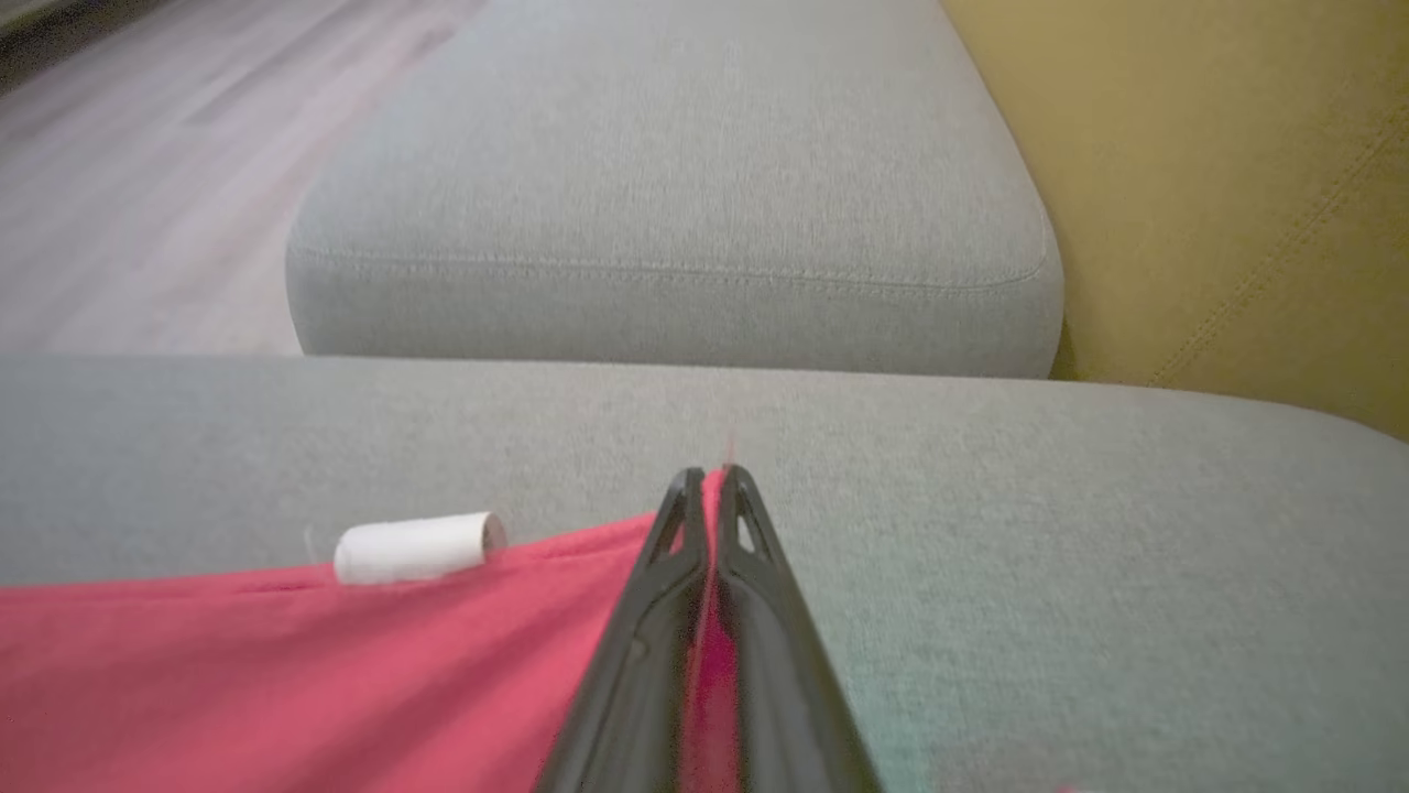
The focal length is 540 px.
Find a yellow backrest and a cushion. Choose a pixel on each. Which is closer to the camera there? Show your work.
Yellow backrest: at (1205, 113), depth ≈ 29.5 cm
Cushion: at (663, 180), depth ≈ 34.8 cm
Depths: 29.5 < 34.8
Answer: yellow backrest
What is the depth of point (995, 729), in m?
0.14
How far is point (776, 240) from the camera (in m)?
0.33
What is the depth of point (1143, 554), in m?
0.18
